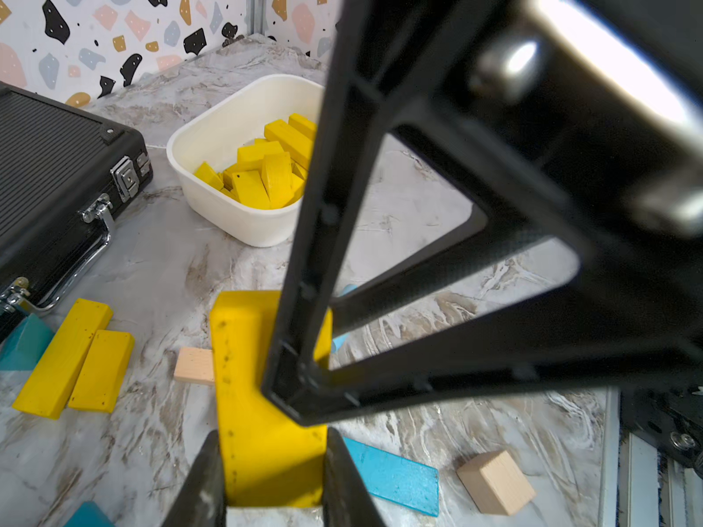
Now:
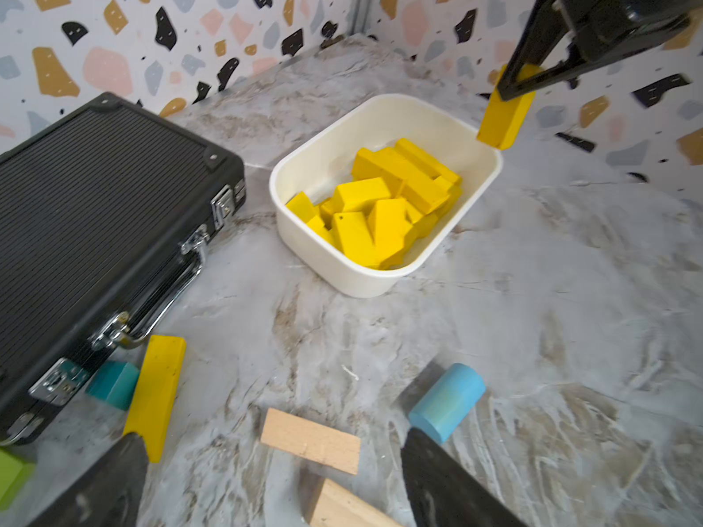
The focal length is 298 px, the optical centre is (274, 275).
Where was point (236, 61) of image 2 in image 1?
[138, 57]
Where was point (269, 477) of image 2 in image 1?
[186, 408]
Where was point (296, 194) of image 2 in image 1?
[198, 163]
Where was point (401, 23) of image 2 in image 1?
[293, 24]
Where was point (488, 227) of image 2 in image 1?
[373, 182]
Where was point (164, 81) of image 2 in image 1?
[61, 74]
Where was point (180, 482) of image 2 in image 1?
[97, 430]
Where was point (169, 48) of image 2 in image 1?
[62, 41]
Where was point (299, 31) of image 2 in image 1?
[200, 30]
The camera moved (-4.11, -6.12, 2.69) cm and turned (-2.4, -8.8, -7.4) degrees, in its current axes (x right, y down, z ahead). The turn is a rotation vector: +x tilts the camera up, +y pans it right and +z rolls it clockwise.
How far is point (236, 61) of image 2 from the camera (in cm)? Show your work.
Same point in image 1: (138, 57)
Lens distortion: small, but non-square pixels can throw off triangulation
Depth by eye ≈ 49.6 cm
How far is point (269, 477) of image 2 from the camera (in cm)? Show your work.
Same point in image 1: (186, 408)
Lens distortion: small, but non-square pixels can throw off triangulation
Depth by eye ≈ 22.6 cm
